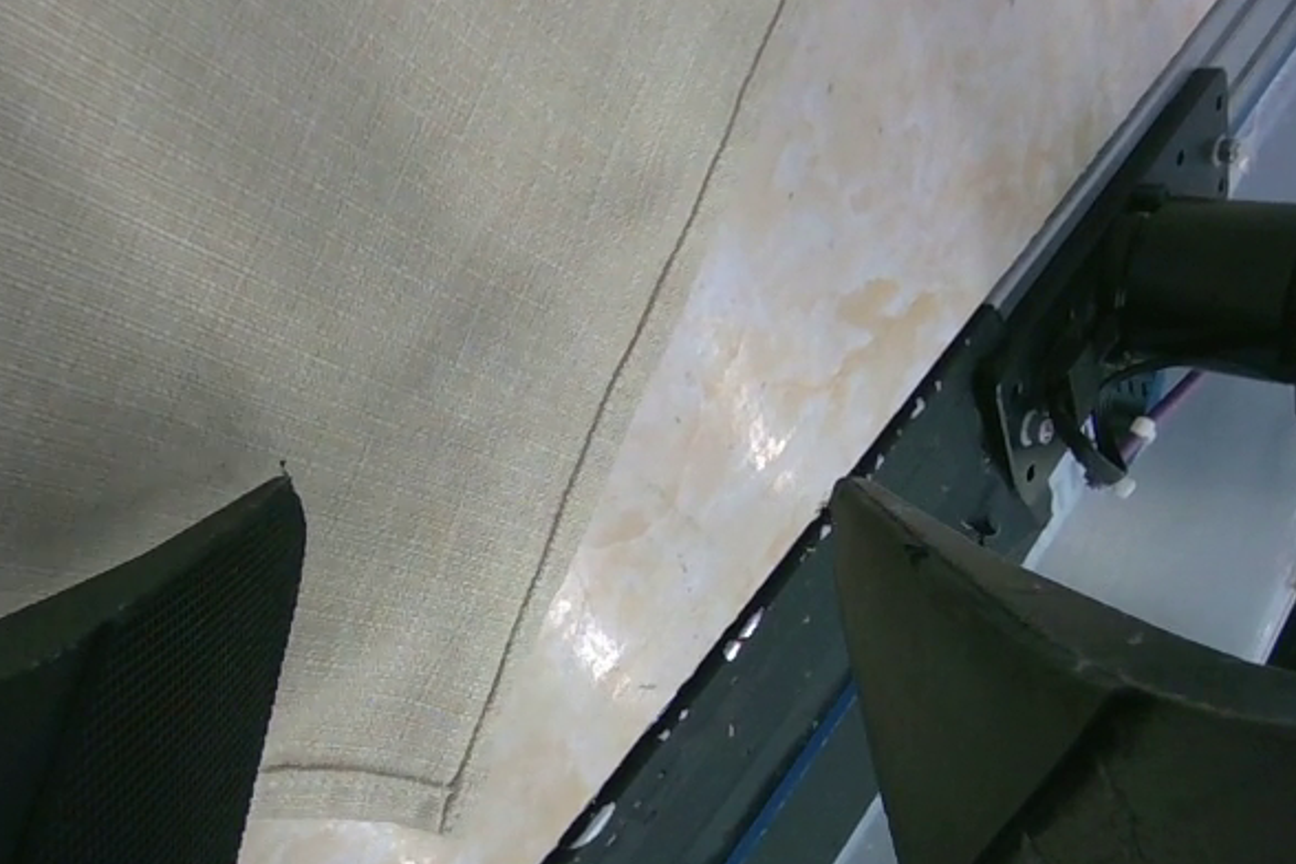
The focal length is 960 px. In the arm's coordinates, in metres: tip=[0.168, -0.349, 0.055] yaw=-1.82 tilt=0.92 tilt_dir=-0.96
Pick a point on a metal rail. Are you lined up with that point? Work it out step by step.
Metal rail: at (984, 426)
Where the gripper would land, going straight down: (425, 448)
Gap right in the image: about 0.224 m
Gap up in the image: about -0.035 m, ignoring height (the point only appears above the landing spot because of the viewpoint)
Image right, in the arm's axes = (cos(yaw), sin(yaw)) = (cos(-1.82), sin(-1.82)) = (-0.247, -0.969)
Image up, in the arm's axes = (-sin(yaw), cos(yaw)) = (0.969, -0.247)
Move = gap right * image right + gap up * image up = 0.224 * (-0.247, -0.969) + (-0.035) * (0.969, -0.247) = (-0.089, -0.208) m
New position = tip + move = (0.168, -0.349) + (-0.089, -0.208) = (0.079, -0.557) m
Distance to move = sqrt((-0.089)^2 + (-0.208)^2) = 0.226 m
Lined up (within 0.02 m)? 0.226 >= 0.02, so no
